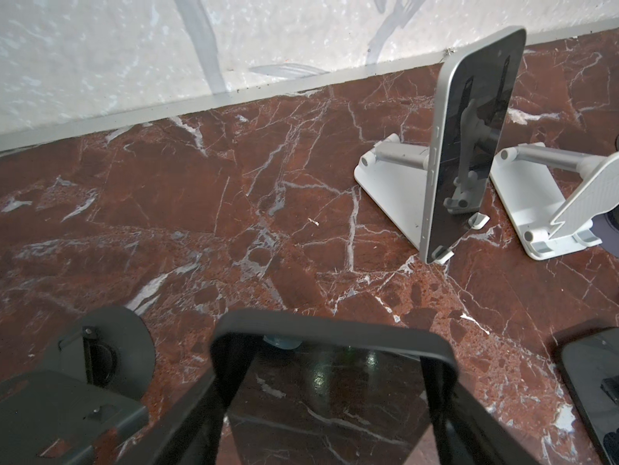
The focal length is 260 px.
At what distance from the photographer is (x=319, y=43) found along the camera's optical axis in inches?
12.42

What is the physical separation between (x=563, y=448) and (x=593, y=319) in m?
0.108

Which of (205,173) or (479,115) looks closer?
(479,115)

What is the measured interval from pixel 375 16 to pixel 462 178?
0.243m

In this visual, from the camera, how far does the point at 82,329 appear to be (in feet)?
0.704

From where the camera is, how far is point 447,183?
6.60 inches

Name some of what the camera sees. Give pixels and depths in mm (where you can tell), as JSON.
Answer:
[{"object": "cased phone", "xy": [615, 380], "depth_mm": 194}, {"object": "phone stand", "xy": [79, 374]}]

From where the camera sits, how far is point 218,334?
0.073 metres

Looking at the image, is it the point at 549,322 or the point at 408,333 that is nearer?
the point at 408,333

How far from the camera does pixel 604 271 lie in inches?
9.17

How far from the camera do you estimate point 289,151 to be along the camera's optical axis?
28.4cm

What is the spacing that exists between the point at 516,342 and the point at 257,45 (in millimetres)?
385

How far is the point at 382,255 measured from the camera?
9.57 inches

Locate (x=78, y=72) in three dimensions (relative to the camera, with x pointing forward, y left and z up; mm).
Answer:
(284, 233, 152)

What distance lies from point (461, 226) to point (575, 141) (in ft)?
0.724

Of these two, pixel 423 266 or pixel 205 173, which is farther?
pixel 205 173

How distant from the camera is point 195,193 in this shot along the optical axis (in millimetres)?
270

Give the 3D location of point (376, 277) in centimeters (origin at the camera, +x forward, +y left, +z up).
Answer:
(23.6, -6.3, -3.9)
